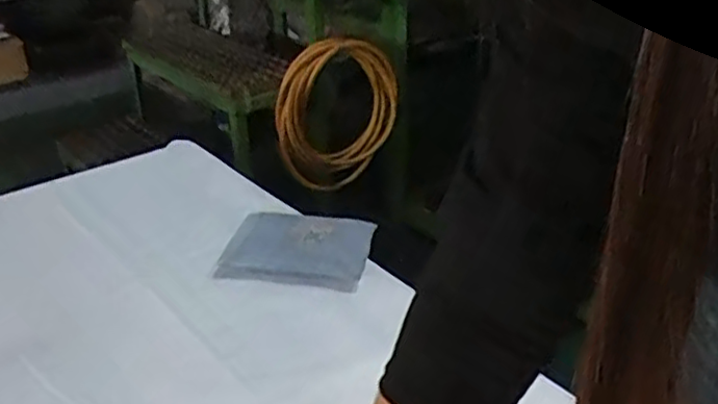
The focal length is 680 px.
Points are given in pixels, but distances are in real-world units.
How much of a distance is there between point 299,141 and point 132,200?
741 mm

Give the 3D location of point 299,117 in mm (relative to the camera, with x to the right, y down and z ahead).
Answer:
(-150, -212, 1700)

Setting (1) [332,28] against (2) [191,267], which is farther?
(1) [332,28]

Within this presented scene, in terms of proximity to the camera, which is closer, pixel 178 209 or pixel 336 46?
pixel 178 209

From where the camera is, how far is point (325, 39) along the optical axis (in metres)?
1.680

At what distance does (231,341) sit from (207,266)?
162 millimetres

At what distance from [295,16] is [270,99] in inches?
20.87

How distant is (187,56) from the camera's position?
2411 millimetres

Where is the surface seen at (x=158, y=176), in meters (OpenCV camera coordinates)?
(-0.307, -0.039, 1.041)

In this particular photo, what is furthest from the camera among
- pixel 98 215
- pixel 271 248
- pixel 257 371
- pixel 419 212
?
pixel 419 212

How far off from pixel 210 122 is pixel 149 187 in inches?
61.27

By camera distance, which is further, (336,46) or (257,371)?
(336,46)

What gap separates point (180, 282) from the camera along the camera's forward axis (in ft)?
2.645

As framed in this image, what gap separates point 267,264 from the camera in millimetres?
768

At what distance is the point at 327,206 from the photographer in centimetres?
213.6

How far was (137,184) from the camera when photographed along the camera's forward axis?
3.351 feet

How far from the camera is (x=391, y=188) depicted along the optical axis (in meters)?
2.276

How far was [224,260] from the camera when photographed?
0.773 m

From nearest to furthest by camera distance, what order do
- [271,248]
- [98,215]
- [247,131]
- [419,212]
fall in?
[271,248] → [98,215] → [247,131] → [419,212]

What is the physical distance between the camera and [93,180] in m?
1.020

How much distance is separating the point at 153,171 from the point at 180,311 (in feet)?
1.179

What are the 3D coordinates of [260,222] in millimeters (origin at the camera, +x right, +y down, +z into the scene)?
(-120, 25, 830)

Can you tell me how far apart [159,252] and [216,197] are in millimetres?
132
